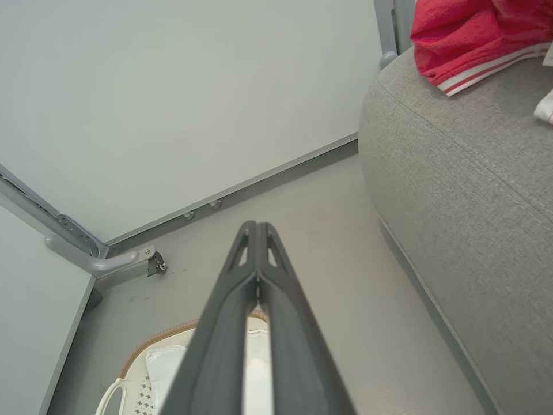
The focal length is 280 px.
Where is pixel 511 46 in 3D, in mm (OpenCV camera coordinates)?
(187, -128, 234)

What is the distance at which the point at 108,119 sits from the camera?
24.41 inches

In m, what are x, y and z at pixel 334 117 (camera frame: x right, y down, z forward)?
(0.143, -0.220, 0.710)

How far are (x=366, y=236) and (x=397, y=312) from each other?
168 millimetres

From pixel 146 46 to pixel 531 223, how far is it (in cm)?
64.7

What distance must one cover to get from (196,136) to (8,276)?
0.526 meters

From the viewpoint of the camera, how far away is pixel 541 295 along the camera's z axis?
0.191m

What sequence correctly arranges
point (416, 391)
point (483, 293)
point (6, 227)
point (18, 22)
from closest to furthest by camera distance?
point (483, 293) → point (416, 391) → point (18, 22) → point (6, 227)

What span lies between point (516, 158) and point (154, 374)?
554 millimetres

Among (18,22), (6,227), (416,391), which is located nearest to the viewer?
(416,391)

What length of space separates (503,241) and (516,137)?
79 millimetres

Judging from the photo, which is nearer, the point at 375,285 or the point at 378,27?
the point at 375,285

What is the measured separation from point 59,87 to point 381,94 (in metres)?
0.642

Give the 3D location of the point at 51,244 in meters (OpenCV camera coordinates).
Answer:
(-0.574, 0.096, 0.659)

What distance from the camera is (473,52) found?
0.250m

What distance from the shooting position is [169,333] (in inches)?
17.88

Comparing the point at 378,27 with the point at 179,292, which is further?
the point at 179,292

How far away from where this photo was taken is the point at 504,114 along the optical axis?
23.6 cm

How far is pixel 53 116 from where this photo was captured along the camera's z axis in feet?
1.942

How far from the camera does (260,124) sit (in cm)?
69.2

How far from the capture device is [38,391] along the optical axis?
1.722 feet

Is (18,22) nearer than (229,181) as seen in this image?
Yes

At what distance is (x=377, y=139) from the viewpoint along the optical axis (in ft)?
1.235
